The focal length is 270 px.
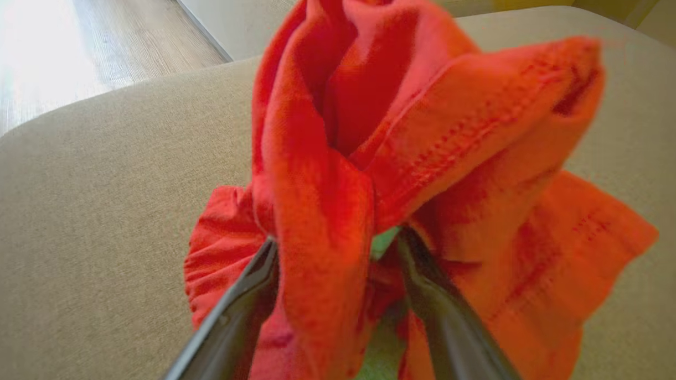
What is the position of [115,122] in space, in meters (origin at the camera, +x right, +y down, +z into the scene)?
(-0.175, -0.053, 0.212)

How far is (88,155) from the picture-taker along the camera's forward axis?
191 millimetres

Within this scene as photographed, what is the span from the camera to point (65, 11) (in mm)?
1071

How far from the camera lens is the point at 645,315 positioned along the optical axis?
141 millimetres

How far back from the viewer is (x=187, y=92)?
0.23 metres

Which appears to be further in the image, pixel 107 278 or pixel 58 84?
pixel 58 84

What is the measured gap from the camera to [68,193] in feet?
0.56

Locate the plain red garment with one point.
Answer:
(457, 133)

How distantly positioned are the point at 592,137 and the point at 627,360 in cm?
19.1

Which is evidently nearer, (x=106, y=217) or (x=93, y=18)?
(x=106, y=217)

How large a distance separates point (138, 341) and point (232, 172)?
0.10 m

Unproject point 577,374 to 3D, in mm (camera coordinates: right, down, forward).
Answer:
(114, 88, 123)

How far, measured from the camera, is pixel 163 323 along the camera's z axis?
4.92 inches

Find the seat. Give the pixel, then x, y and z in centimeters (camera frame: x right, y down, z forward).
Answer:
(97, 215), at (-14.4, 1.6, 16.0)

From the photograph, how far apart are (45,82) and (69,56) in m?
0.15

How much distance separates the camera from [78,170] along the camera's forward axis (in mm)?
183

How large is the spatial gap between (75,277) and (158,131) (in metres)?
0.11

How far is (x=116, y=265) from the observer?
0.464 ft
